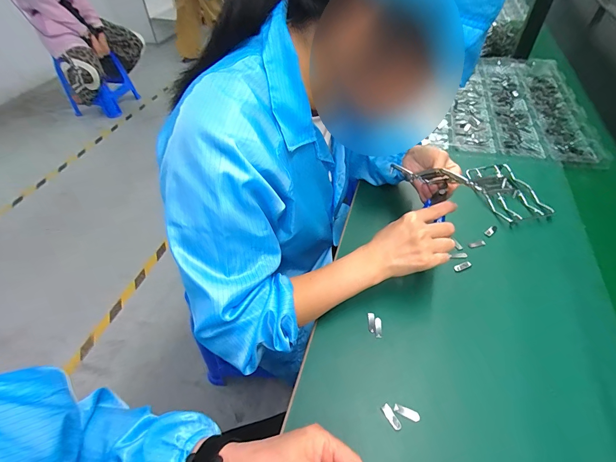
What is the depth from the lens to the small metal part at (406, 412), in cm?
37.0
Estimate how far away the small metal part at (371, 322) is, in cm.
43.8
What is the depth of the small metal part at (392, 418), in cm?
36.8
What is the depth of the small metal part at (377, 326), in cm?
43.6
